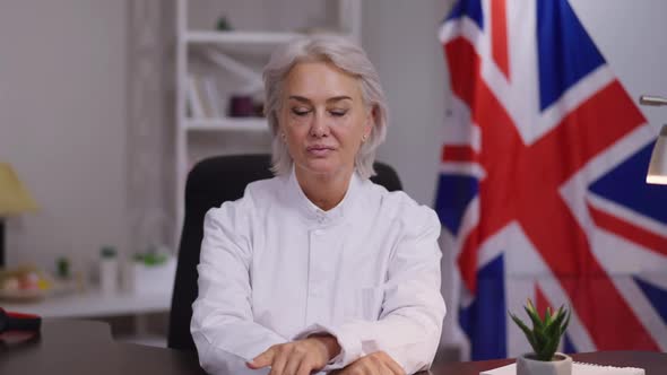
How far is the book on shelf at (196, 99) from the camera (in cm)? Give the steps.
Edge pixels: (189, 74), (199, 118)
Real size ≈ 14.3 cm
Size in the image = √((199 - 189)² + (118 - 74)²) = 45 px
Focal length ≈ 1440 px
Depth = focal length · real size / size in the image = 1440 · 14.3 / 45 = 457.6 cm
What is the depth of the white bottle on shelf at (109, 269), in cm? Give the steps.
Edge pixels: (108, 245), (108, 293)
Real size ≈ 14.3 cm
Size in the image = 293 - 245 = 48 px
Depth = focal length · real size / size in the image = 1440 · 14.3 / 48 = 429.0 cm
